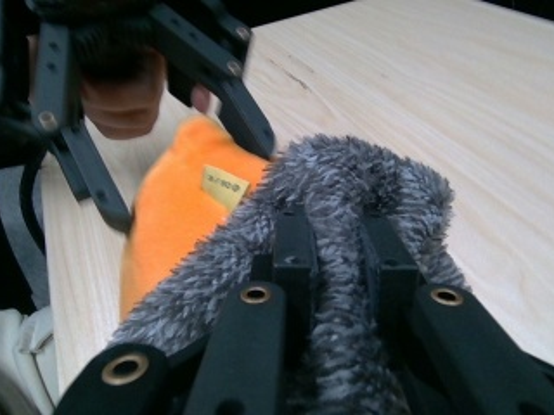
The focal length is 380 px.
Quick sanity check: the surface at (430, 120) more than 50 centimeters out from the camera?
No.
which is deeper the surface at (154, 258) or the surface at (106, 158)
surface at (106, 158)
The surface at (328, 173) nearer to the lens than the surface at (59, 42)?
Yes.
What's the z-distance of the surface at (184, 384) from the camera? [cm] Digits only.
6.5
